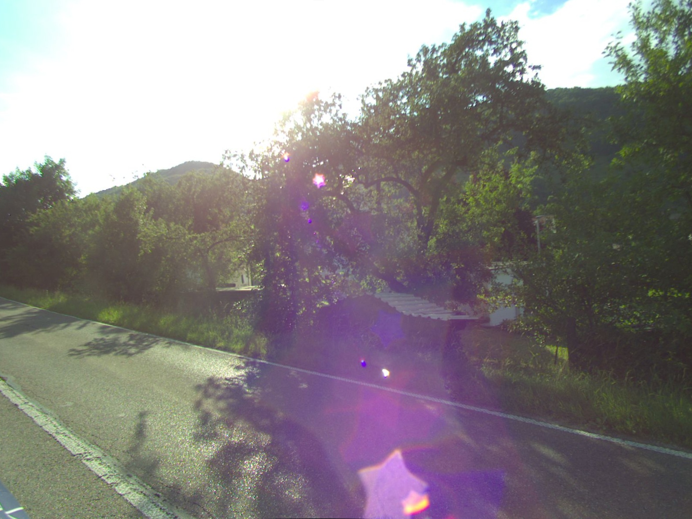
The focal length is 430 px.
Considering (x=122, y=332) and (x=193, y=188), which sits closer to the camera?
(x=122, y=332)

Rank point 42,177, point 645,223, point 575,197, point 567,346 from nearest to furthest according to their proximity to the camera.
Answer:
point 645,223 < point 575,197 < point 567,346 < point 42,177

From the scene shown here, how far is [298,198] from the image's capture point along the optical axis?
916cm

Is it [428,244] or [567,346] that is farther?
[567,346]

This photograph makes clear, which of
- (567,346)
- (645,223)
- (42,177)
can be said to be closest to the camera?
(645,223)

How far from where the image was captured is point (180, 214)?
72.7 ft

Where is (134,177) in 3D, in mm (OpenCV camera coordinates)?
(-12632, -4725, 25028)

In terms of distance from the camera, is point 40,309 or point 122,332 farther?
point 40,309

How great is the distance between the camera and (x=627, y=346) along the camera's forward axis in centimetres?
657

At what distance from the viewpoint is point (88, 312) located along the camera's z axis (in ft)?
39.5

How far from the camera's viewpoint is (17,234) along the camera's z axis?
78.7 feet

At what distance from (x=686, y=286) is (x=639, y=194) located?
1.17 metres

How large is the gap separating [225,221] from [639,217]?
20304 mm

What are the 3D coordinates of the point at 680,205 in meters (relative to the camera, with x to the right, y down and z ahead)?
(4.15, -0.65, 5.61)

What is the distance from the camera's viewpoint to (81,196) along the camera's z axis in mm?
30821

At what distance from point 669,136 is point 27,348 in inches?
409

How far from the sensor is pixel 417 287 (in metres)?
12.1

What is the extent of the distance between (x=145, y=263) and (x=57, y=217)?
10897 mm

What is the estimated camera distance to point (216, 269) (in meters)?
12.8

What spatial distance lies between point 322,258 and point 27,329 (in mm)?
7131

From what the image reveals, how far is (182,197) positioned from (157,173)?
4048mm

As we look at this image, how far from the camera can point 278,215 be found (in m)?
9.33

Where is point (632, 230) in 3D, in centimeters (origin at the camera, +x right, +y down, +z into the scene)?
(427, -42, 671)
